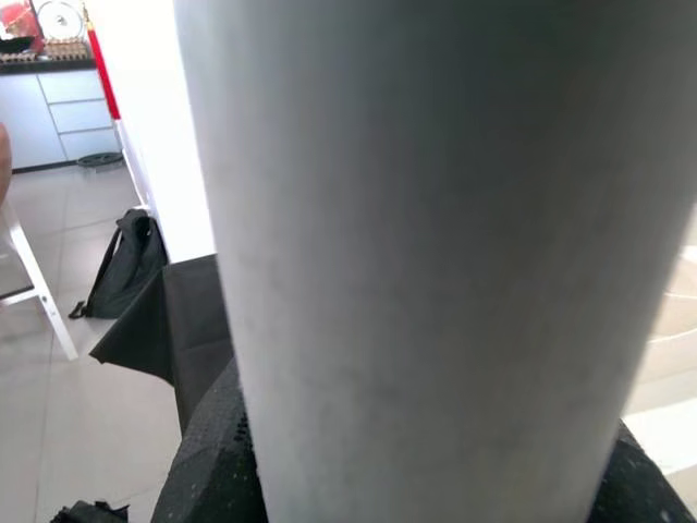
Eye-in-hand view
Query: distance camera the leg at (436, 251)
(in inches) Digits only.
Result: 1.8
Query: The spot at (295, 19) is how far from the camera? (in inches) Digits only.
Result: 1.6
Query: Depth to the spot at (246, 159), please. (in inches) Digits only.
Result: 1.9
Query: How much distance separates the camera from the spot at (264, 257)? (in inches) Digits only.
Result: 2.1
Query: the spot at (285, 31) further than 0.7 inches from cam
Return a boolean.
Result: true
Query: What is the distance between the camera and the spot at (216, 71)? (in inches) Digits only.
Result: 1.8
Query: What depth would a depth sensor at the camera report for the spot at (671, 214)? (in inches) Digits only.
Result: 1.8
